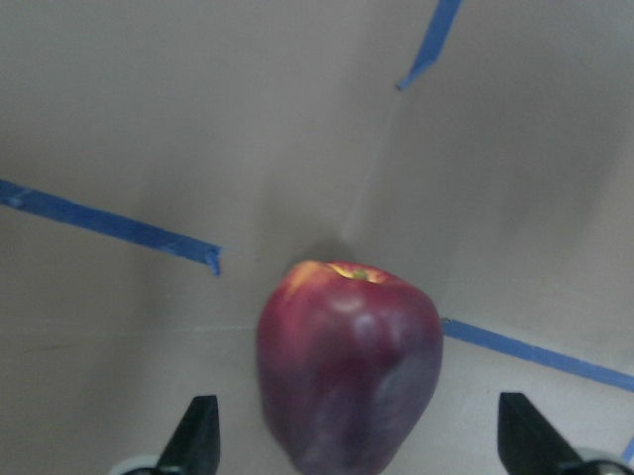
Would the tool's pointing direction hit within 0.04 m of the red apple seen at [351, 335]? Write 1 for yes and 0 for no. 1
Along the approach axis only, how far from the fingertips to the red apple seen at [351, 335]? Roughly 0.013 m ahead of the tips.
